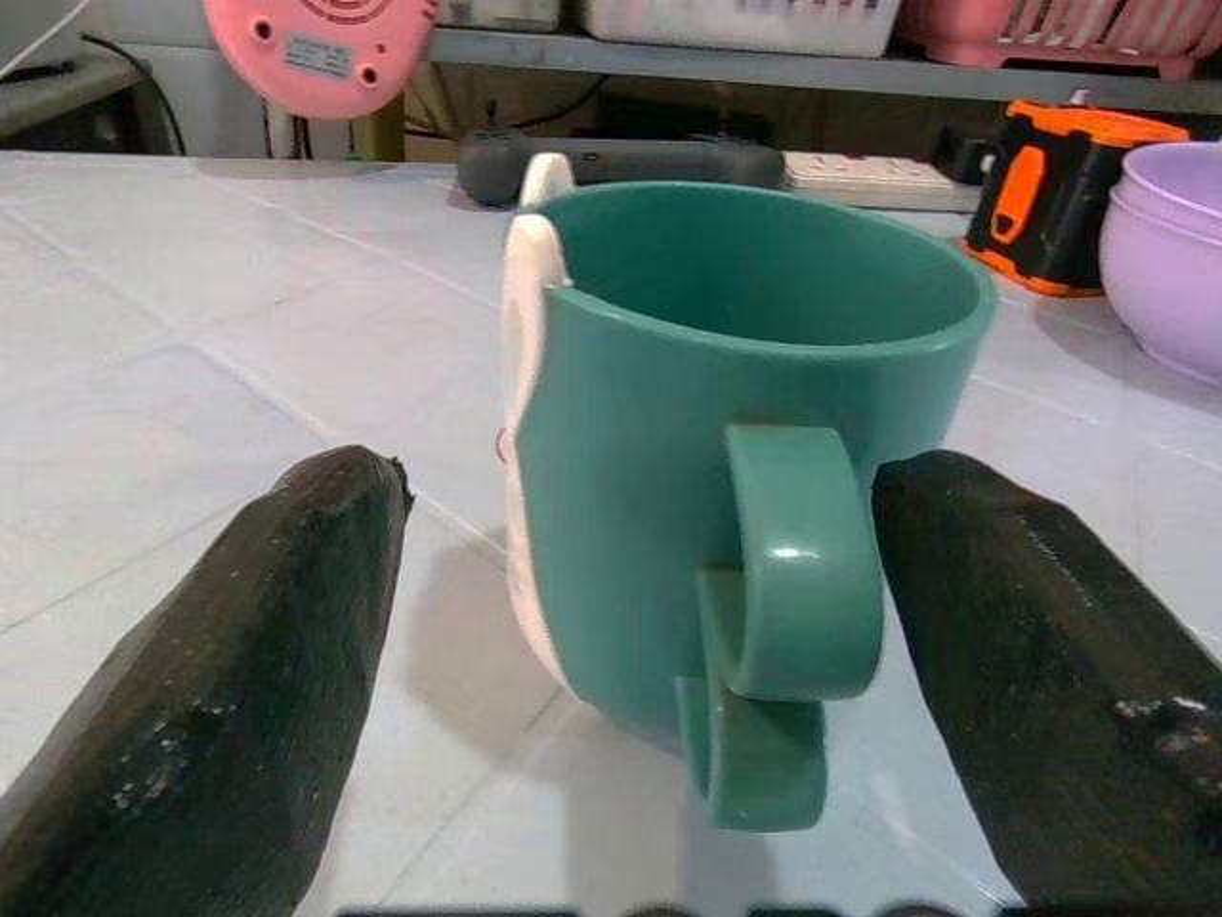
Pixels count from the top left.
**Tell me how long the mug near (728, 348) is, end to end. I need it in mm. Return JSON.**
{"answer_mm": 113}

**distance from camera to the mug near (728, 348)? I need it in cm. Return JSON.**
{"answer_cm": 9.9}

